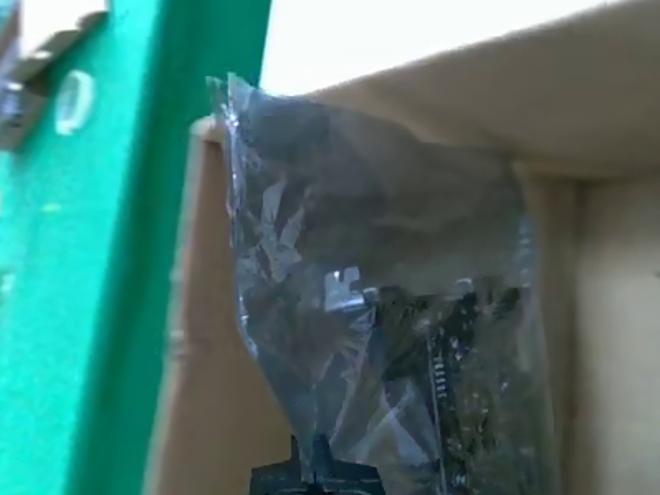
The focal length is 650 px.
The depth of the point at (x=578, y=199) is 35.1 centimeters.
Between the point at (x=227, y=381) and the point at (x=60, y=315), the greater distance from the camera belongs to the point at (x=60, y=315).
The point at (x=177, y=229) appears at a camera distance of 80.2 centimeters.
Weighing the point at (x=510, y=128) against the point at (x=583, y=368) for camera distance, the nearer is the point at (x=510, y=128).
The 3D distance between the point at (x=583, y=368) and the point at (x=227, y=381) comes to 17.9 centimeters.
